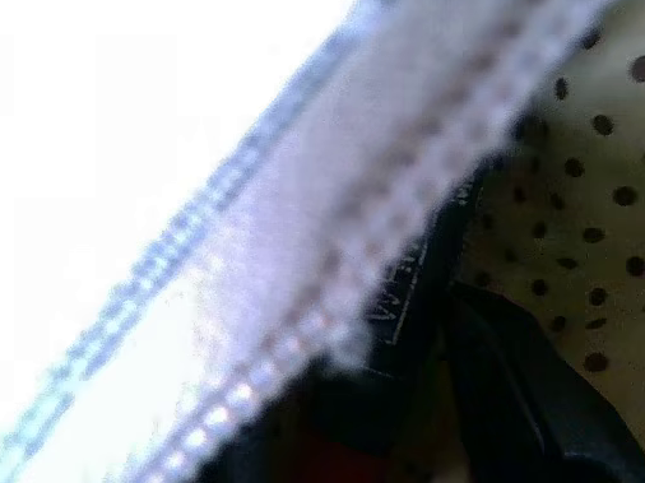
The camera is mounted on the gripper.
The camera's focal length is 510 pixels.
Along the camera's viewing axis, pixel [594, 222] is 3.4 inches out.
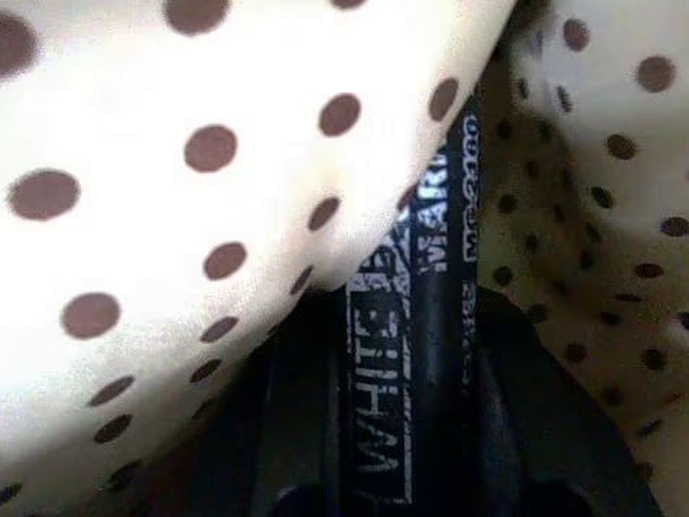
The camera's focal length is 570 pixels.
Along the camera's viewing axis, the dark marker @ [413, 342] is 2.8 inches out.
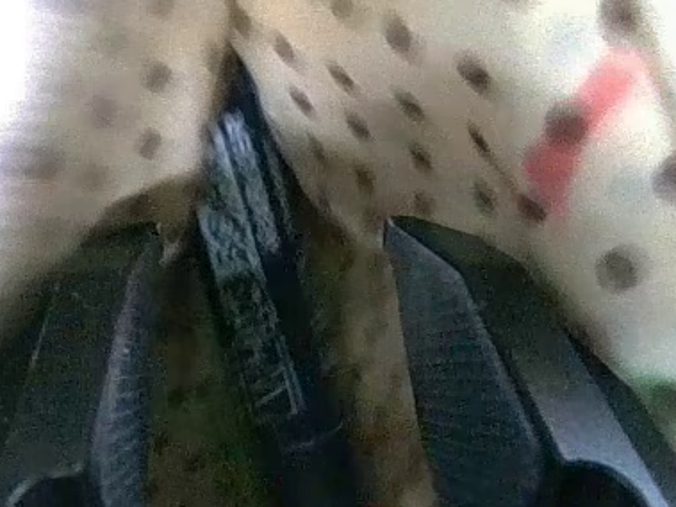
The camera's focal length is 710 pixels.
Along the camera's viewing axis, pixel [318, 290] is 4.5 inches out.
